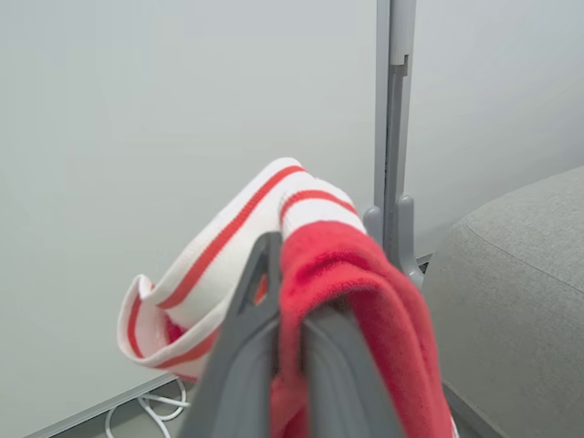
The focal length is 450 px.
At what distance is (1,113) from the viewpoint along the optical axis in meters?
0.481

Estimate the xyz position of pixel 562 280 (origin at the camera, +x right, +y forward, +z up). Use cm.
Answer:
(27.7, 44.7, -6.3)

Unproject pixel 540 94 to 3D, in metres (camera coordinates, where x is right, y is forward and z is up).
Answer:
(0.534, 0.936, 0.268)

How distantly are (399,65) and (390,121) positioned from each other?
0.095 m

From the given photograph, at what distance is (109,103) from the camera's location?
532mm

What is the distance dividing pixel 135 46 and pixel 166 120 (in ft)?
0.309

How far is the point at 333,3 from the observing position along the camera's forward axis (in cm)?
62.6

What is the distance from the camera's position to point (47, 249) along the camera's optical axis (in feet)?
1.836

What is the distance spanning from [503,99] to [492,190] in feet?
0.666

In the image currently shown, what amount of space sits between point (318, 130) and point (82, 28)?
1.143 feet

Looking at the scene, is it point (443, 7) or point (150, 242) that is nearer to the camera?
point (150, 242)

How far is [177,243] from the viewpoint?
0.644 meters

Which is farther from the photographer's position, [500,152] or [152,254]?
[500,152]

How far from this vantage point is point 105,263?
0.604 m

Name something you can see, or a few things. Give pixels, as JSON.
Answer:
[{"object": "jersey", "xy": [353, 301]}]

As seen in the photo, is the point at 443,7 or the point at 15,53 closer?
the point at 15,53

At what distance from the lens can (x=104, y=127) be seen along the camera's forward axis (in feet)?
1.767

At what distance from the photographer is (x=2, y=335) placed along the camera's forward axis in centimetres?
57.0
